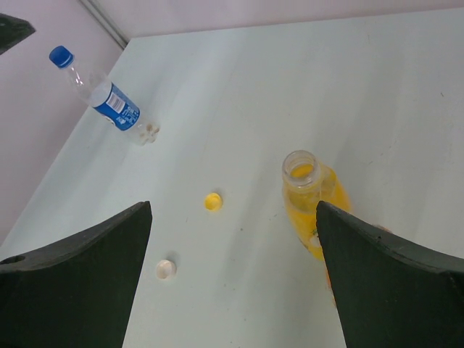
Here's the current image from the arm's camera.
narrower than 10 cm, the bottle at (88, 80)? Write 1 for yes and 0 for no.
Answer: 1
length the bottle at (88, 80) please
Answer in a sentence.
Answer: The object referred to as the bottle at (88, 80) is roughly 23.8 cm long.
The yellow cap at (213, 201) to the blue cap at (60, 56), how far? Answer in a sentence.
Answer: A straight line from the yellow cap at (213, 201) to the blue cap at (60, 56) would be 32.9 cm long.
